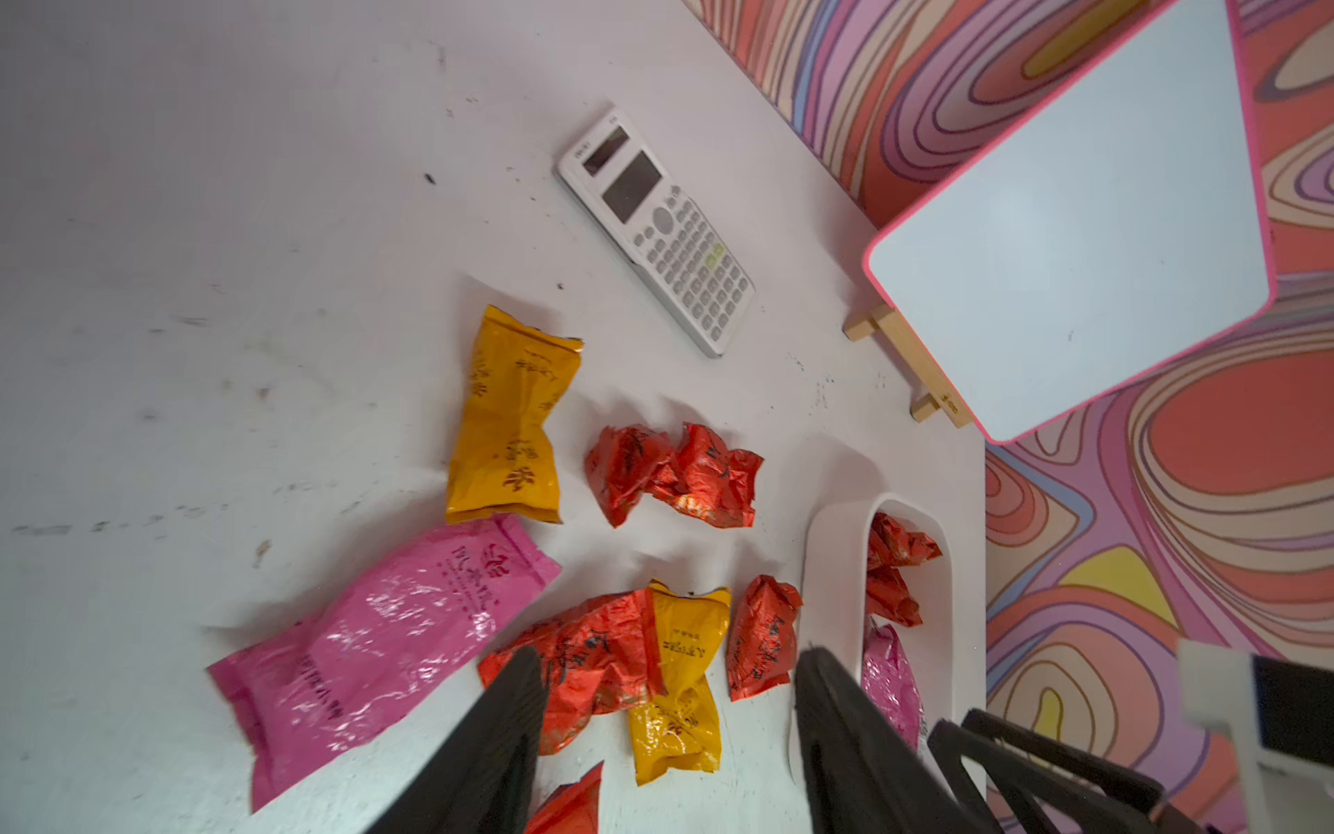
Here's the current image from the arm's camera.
is the yellow bag at (525, 363) down or up from the calculator in the frame
A. up B. down
Answer: B.
In terms of width, is the pink tea bag at (317, 687) smaller than 10 centimetres?
A. Yes B. No
Answer: A.
In the photo, compared with the pink tea bag at (317, 687), is the yellow bag at (525, 363) down or up?
A. down B. up
Answer: B.
Would moving the pink tea bag at (317, 687) left or right bring it to the horizontal centre of the image?
A. left B. right
Answer: B.
To end up at the yellow bag at (525, 363), should the red tea bag at (761, 644) be nudged left or right?
A. left B. right
Answer: A.
From the camera's view, to reach the calculator, which way must the pink tea bag at (317, 687) travel horizontally?
A. left B. right
Answer: B.
Which is it for the pink tea bag at (317, 687) to reach the calculator: farther from the camera, or closer to it?
A. closer B. farther
Answer: B.
